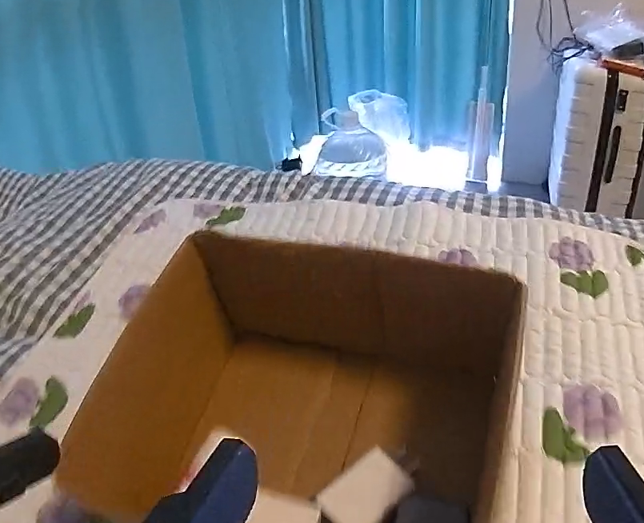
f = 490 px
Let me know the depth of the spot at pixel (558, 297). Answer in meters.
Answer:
0.375 meters.
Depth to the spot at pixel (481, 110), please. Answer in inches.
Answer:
78.6 inches.
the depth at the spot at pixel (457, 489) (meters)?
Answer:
0.282 meters.
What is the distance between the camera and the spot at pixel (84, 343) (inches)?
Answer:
15.8 inches.
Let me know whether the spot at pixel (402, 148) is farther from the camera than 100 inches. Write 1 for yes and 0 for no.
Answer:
0
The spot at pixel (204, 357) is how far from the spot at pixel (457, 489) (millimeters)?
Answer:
202 millimeters.
